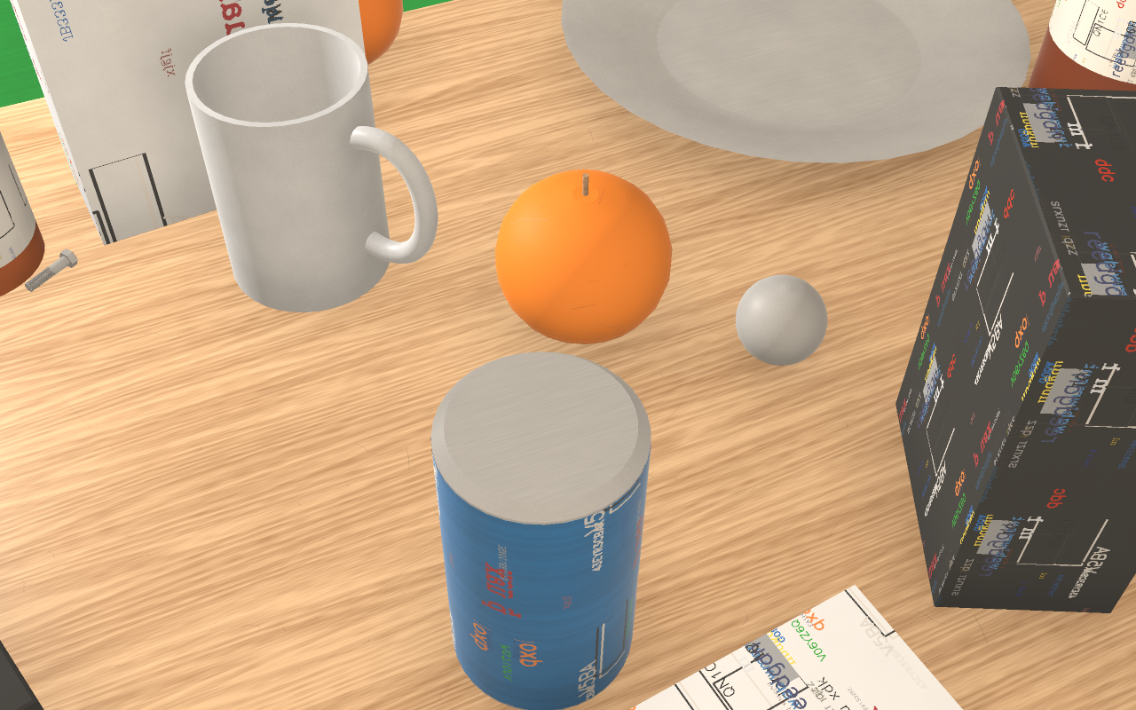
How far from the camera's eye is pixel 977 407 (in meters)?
0.422

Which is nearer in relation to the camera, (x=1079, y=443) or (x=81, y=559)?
(x=1079, y=443)

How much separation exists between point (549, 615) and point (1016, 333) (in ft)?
0.560

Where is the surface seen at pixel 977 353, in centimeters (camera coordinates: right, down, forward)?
(14.1, 0.0, 42.4)

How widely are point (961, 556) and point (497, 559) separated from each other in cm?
17.9

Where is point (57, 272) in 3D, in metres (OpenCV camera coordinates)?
(-0.241, -0.039, 0.580)

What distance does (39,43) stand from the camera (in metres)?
0.516

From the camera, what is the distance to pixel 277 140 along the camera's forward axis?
0.497 m

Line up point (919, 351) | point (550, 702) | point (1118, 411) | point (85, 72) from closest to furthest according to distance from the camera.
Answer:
point (1118, 411), point (550, 702), point (919, 351), point (85, 72)

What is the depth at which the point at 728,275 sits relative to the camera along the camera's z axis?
58.9 cm

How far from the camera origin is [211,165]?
0.523 m

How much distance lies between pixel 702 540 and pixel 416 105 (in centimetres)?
31.7

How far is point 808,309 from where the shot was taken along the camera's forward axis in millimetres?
523

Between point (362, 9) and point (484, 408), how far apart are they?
0.358m

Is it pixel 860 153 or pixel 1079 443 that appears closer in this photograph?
pixel 1079 443

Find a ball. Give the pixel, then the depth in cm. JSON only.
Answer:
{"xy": [781, 319], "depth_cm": 52.1}

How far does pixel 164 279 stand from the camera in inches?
22.94

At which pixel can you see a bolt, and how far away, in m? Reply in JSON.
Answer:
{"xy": [52, 270], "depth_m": 0.578}

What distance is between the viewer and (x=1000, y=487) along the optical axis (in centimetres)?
41.0
